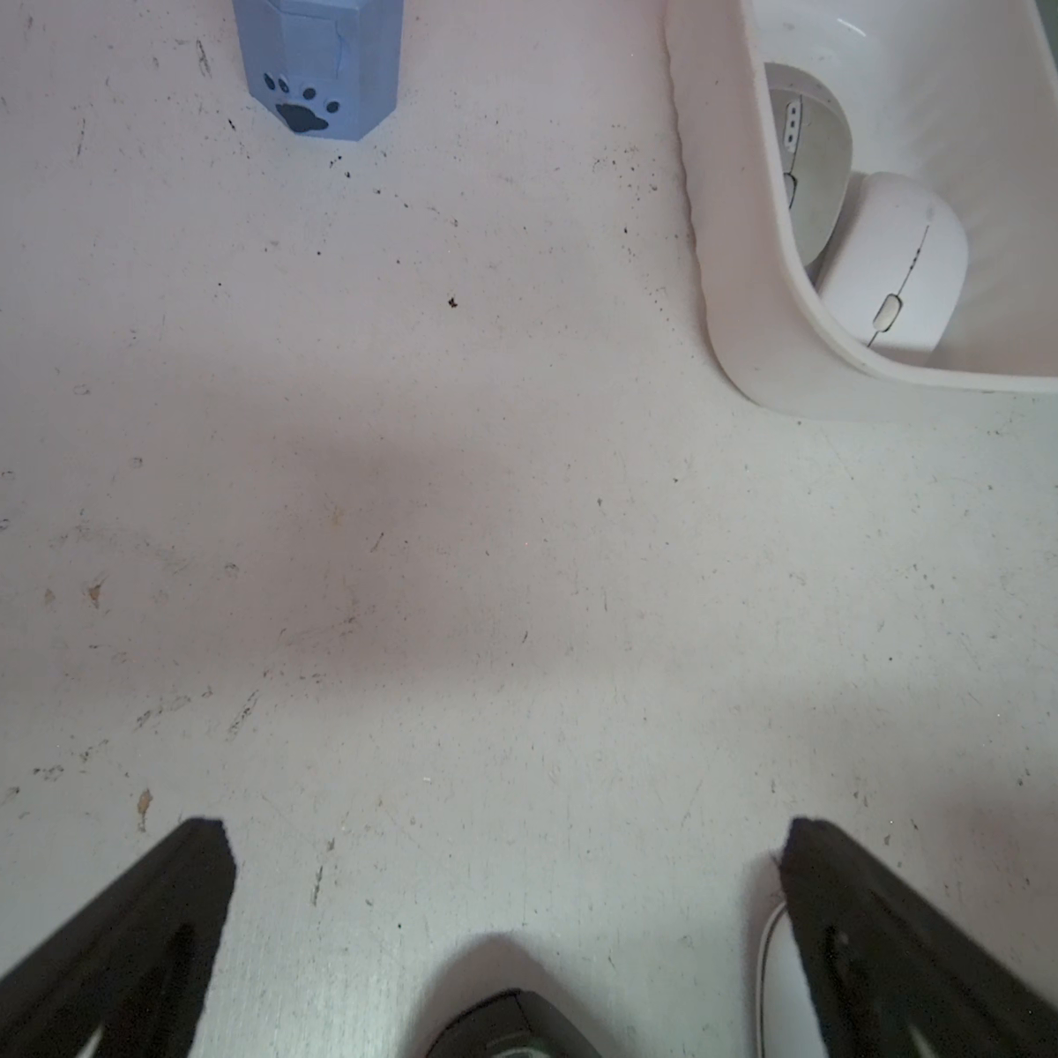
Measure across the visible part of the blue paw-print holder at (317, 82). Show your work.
Actual span: about 5.7 cm
Edge pixels: (245, 70), (398, 70)
Apparent span = 398 - 245 = 153 px
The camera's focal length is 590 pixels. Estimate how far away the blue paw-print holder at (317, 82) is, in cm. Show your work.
Distance = focal length * actual span / apparent span = 590 * 5.7 / 153 = 22.0 cm
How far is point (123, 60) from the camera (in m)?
0.227
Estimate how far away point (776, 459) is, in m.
0.260
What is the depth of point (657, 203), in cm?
27.5
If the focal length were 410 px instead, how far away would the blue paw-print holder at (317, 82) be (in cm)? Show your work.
Distance = focal length * actual span / apparent span = 410 * 5.7 / 153 = 15.3 cm
